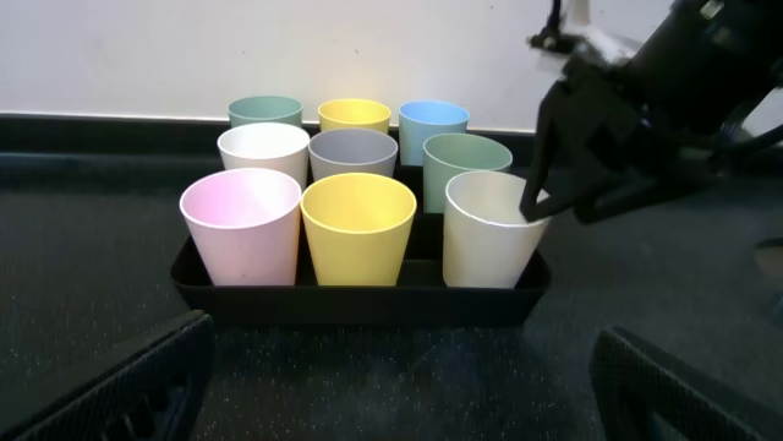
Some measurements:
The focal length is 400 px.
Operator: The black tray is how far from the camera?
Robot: 10.5 inches
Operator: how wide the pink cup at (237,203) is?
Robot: 2.5 inches
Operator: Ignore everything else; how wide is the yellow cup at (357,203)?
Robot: 2.5 inches
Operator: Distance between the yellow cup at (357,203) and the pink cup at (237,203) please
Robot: 3.3 inches
